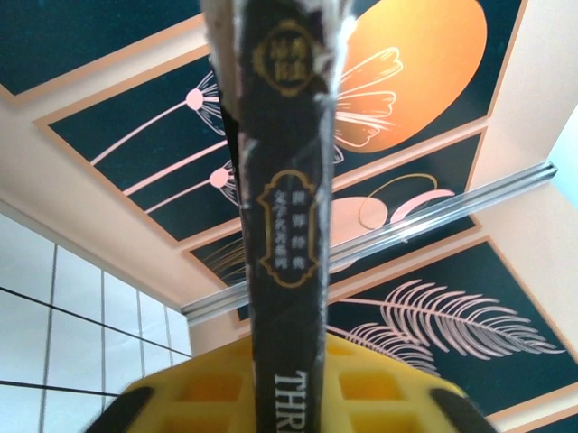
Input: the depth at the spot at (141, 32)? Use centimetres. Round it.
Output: 36
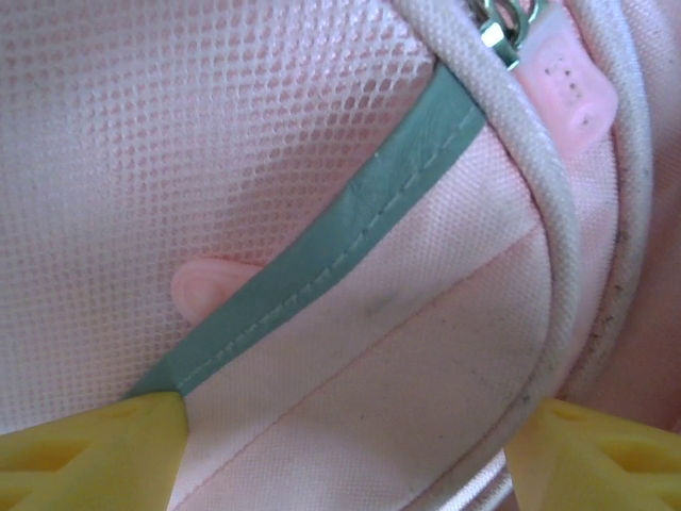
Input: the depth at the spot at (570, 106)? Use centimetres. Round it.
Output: 8
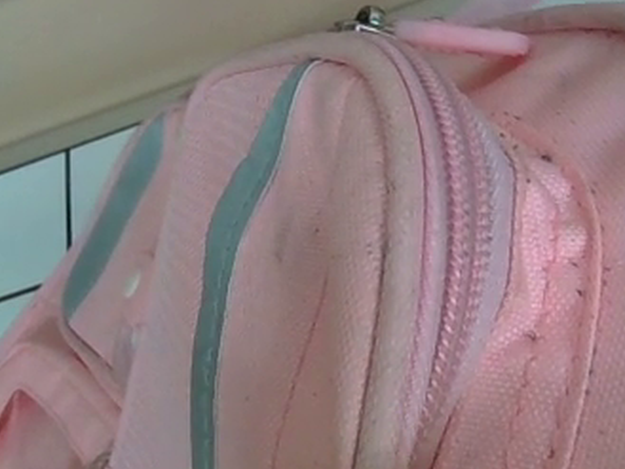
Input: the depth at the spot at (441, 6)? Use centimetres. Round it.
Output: 48
